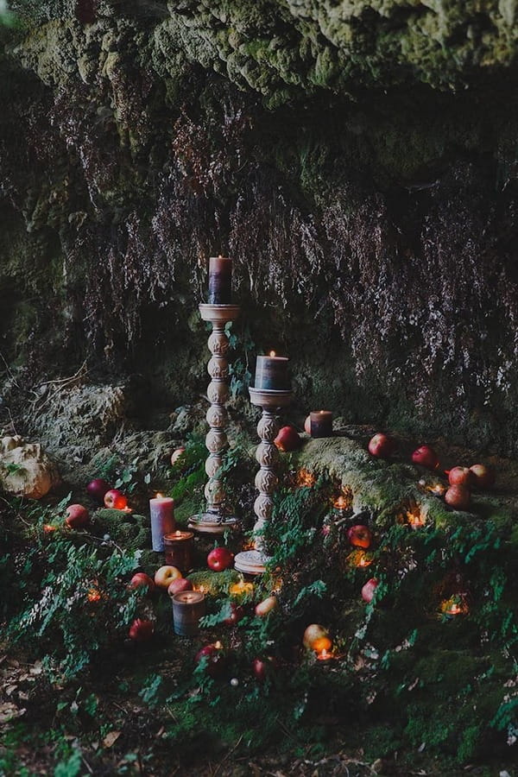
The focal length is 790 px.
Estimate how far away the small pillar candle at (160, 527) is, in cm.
470.3
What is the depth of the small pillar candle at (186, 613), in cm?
405.5
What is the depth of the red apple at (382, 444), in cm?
474.6
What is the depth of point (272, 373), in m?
4.320
